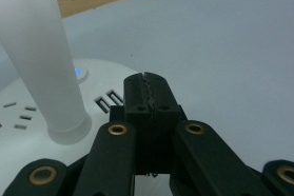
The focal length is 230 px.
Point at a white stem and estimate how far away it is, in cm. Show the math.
Location: (29, 38)
Edge pixels: (4, 49), (61, 17)
Apparent size = √((61 - 4)² + (49 - 17)²) = 65 px
Physical size ≈ 2.3 cm
Depth = focal length · physical size / apparent size = 230 · 2.3 / 65 = 8.1 cm
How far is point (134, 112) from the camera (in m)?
0.07
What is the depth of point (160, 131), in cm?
7.5
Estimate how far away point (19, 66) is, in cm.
8.5
